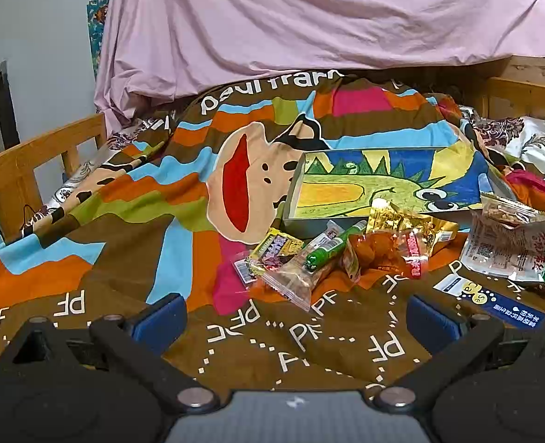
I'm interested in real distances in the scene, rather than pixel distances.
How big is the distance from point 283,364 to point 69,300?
20.5 cm

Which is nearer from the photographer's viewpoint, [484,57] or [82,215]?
[82,215]

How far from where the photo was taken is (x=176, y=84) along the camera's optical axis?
0.956 metres

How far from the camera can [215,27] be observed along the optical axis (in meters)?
0.898

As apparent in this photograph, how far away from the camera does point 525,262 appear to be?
0.320m

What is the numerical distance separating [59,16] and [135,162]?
0.962 m

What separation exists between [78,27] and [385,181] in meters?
1.260

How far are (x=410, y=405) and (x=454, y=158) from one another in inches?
26.22

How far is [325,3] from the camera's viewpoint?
79.7 centimetres

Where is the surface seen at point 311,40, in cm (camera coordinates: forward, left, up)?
(83.8, -9.9, 48.9)

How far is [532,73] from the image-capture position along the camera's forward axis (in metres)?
0.619

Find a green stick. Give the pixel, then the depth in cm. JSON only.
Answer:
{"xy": [334, 248], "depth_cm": 38.4}

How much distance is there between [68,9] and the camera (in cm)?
99.2

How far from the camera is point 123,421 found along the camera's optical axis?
50 mm

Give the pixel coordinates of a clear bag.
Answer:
[290,281]

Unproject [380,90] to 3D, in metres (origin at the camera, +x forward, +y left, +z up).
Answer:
(0.785, -0.265, 0.325)

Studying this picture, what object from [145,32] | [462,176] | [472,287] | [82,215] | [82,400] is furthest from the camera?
[145,32]

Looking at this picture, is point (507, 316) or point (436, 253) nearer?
point (507, 316)

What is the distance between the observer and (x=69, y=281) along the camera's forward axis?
11.62 inches
